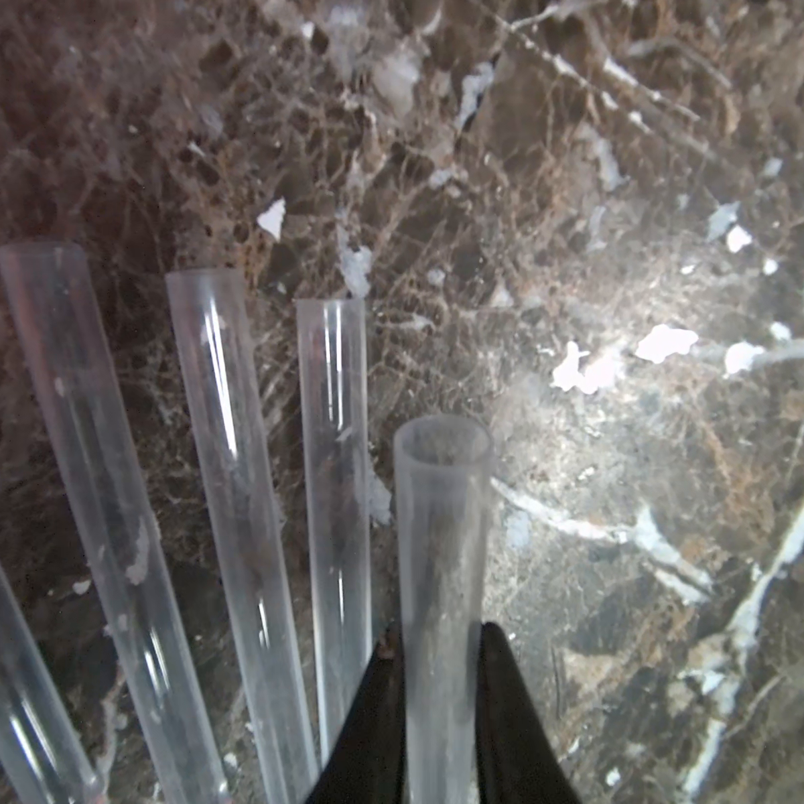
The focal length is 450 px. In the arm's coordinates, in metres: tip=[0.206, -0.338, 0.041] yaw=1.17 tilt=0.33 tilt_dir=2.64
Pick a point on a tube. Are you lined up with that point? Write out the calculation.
Tube: pixel (43, 269)
Going straight down, the gripper lands at: (430, 577)
Error right in the image ≈ -0.090 m
Error up in the image ≈ 0.076 m
Image right, in the arm's axes = (cos(yaw), sin(yaw)) = (cos(1.17), sin(1.17)) = (0.390, 0.921)
Image up, in the arm's axes = (-sin(yaw), cos(yaw)) = (-0.921, 0.390)
Move = error right × image right + error up × image up = -0.090 × (0.390, 0.921) + 0.076 × (-0.921, 0.390) = (-0.105, -0.053) m
Target = tip + move = (0.206, -0.338) + (-0.105, -0.053) = (0.101, -0.391) m
Distance to move = √((-0.105)² + (-0.053)²) = 0.118 m
Lined up (within 0.02 m)? 0.118 ≥ 0.02, so no
